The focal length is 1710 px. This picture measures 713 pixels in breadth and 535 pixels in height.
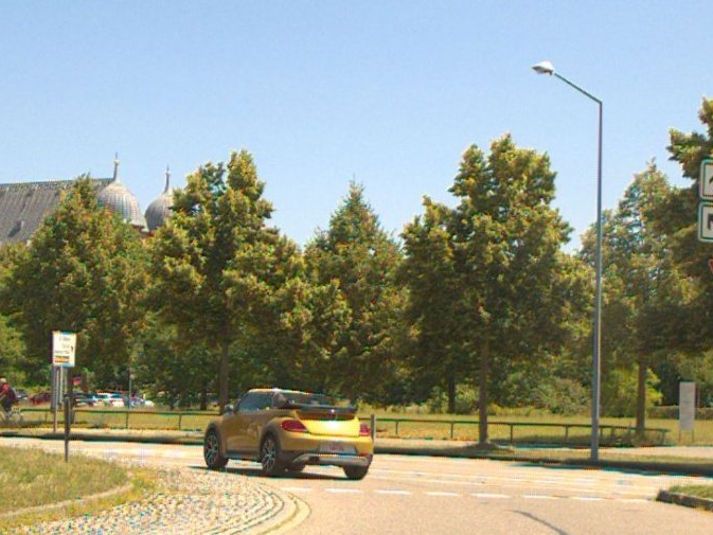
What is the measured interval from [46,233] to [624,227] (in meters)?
25.1

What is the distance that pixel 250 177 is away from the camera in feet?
190

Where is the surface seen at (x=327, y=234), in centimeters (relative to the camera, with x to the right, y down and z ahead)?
(-108, -120, 6487)

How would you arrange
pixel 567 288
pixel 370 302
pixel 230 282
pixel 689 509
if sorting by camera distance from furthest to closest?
pixel 370 302 > pixel 230 282 > pixel 567 288 > pixel 689 509

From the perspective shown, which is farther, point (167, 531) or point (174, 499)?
point (174, 499)

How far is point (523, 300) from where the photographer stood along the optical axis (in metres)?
50.6

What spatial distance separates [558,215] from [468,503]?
106 ft

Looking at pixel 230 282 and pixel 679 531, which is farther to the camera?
pixel 230 282

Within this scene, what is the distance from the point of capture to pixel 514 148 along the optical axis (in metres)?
53.9

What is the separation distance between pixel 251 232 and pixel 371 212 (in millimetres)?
8426

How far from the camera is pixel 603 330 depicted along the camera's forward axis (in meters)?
57.4

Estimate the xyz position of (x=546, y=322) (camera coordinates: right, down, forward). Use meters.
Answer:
(5.57, 1.56, 50.68)

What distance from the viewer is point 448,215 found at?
52.5 m

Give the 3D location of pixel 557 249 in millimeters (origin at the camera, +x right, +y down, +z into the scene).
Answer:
(5825, -500, 50270)

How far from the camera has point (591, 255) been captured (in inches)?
2304

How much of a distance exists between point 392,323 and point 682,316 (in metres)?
18.5

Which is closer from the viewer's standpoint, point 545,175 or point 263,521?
point 263,521

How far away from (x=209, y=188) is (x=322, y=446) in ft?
104

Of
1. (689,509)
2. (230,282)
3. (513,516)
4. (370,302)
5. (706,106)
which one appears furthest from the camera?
(370,302)

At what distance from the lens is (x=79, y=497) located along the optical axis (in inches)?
736

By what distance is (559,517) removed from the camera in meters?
20.8

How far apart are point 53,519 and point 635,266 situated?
4263 cm

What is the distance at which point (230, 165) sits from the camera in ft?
193
